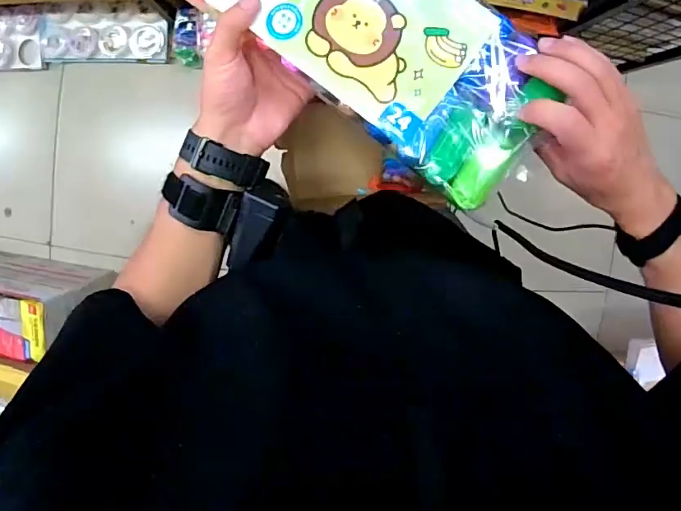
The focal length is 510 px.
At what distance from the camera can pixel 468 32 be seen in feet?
1.027

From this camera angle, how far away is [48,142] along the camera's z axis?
1.413m

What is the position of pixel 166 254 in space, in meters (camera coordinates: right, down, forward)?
(-0.136, 0.002, 0.383)

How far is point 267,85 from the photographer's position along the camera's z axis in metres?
0.379

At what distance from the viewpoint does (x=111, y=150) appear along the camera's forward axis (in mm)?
1410

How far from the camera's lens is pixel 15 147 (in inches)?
54.99

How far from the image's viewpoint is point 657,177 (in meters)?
0.329

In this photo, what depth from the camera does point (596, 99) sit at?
0.289 m

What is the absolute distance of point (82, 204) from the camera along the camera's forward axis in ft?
4.725

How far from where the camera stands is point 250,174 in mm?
385
